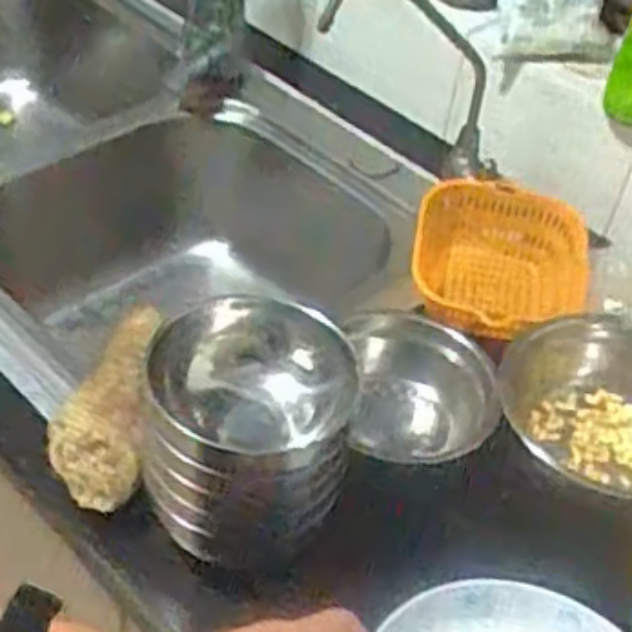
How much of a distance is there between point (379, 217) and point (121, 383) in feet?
1.391

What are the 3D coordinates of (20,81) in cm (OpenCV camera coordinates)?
(-39.3, -31.3, 134.8)

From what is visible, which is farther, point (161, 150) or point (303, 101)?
point (161, 150)

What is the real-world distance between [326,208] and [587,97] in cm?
29.3

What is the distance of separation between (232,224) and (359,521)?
59.4 cm

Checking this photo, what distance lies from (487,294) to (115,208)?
0.570 metres

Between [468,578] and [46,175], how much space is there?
36.76 inches

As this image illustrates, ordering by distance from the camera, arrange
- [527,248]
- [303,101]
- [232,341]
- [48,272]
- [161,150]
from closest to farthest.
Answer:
1. [232,341]
2. [527,248]
3. [303,101]
4. [161,150]
5. [48,272]

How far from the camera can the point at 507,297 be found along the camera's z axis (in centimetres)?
95.1

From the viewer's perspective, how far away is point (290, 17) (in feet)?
3.532

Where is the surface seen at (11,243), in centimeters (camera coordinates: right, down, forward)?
(-42.6, -10.2, 141.5)

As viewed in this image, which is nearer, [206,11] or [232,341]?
[232,341]

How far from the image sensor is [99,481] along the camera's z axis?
662 mm

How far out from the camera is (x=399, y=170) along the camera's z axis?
40.92 inches

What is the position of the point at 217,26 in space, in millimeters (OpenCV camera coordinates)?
(-103, -302, 1062)

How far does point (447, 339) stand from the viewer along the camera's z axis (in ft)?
2.640

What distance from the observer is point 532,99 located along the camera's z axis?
943 mm

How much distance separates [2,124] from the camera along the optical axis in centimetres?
138.8

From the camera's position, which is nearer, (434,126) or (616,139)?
(616,139)

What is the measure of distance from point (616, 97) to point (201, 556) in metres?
0.543

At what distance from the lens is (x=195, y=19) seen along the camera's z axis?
3.658ft

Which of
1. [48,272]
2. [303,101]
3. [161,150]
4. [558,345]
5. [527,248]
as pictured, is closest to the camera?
[558,345]

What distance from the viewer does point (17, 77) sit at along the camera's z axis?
4.418ft
